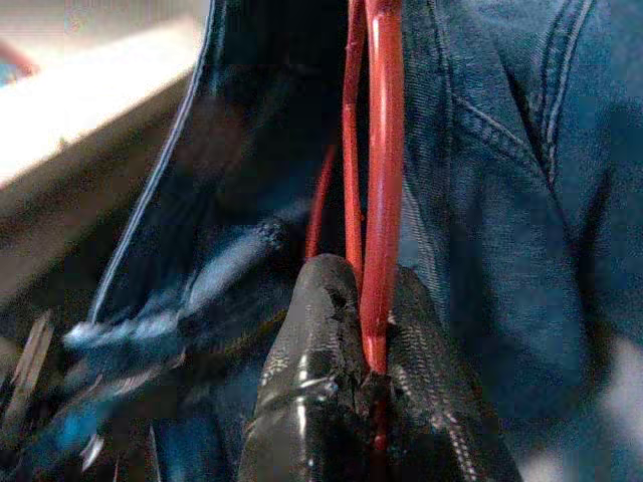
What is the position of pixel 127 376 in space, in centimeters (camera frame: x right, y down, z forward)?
(-7.4, 5.2, 15.3)

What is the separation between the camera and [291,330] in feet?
0.221

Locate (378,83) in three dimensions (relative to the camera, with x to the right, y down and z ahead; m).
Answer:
(0.008, -0.023, 0.059)

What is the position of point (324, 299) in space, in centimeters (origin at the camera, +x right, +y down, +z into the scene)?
(0.0, 1.1, 7.1)

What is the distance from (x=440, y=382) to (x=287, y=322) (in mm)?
27

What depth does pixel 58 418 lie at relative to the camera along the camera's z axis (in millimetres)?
148

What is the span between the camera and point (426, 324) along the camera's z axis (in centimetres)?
6.8

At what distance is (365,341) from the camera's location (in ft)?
0.216

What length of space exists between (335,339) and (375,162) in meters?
0.028

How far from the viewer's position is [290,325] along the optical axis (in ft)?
0.227

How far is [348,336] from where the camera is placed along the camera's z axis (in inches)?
2.53

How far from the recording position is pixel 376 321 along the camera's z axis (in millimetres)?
64

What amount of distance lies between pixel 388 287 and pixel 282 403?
0.023 meters

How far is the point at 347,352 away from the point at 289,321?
0.044 feet

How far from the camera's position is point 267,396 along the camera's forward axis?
0.060 m

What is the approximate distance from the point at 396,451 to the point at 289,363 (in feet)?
0.064

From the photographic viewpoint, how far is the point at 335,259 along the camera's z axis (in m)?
0.087
